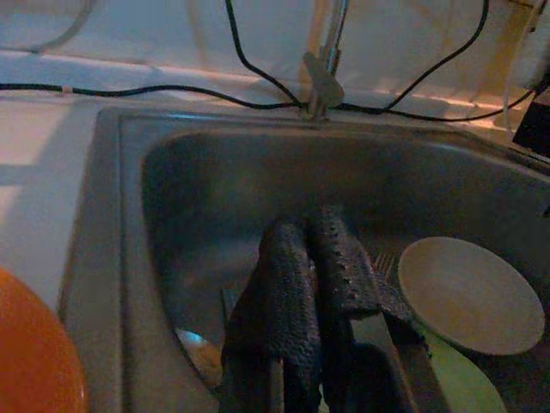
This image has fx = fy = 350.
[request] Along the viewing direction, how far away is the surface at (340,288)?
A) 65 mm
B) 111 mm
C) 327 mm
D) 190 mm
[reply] A
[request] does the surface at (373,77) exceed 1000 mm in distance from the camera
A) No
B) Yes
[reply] A
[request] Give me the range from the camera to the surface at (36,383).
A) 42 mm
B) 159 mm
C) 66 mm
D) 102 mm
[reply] D
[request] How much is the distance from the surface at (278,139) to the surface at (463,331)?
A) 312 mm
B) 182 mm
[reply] A
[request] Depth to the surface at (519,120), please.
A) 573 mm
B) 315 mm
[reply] A
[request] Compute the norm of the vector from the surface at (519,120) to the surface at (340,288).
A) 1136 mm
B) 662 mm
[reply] B
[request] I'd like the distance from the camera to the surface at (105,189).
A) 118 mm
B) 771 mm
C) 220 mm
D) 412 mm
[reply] C
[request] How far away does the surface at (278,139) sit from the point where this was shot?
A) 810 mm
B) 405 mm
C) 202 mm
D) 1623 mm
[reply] B
